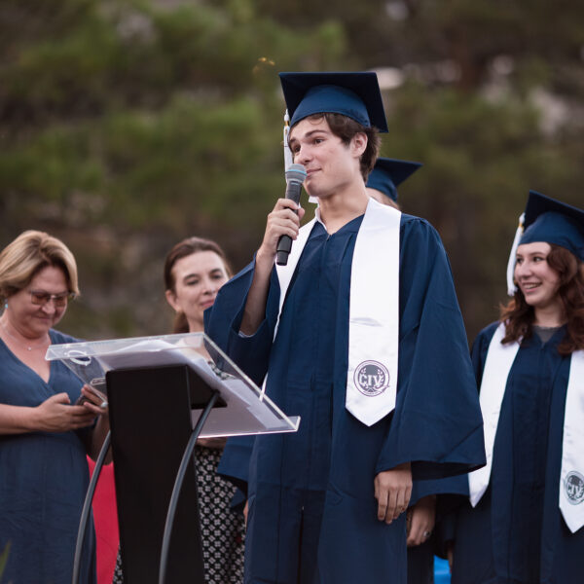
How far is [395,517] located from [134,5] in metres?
15.9

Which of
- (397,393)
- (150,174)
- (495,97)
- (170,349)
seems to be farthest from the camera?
(495,97)

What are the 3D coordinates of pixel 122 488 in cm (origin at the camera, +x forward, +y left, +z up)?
(473, 44, -50)

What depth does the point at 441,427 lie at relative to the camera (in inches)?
205

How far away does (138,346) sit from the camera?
445cm

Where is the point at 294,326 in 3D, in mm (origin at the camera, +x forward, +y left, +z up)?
(5699, -8, -107)

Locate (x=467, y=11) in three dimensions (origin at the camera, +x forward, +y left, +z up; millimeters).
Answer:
(25187, -2401, 3838)

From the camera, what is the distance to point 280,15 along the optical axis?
25.8 metres

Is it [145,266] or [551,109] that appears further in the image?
[551,109]

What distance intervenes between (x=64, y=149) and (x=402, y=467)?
14797 mm

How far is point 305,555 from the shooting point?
5.37 metres

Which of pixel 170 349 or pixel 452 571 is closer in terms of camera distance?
pixel 170 349

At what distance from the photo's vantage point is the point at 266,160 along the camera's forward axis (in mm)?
22703

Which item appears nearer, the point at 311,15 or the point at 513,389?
the point at 513,389

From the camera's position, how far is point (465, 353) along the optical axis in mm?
5484

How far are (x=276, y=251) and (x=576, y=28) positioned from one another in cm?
2038

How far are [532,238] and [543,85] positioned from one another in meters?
17.3

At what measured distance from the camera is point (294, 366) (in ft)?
18.3

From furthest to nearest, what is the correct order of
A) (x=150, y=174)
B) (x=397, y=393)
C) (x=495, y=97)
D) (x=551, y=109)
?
(x=551, y=109) → (x=495, y=97) → (x=150, y=174) → (x=397, y=393)

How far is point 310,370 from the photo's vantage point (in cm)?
554

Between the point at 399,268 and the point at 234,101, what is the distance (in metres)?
15.3

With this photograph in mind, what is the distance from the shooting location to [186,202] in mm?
20969

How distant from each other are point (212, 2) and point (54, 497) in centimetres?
1740
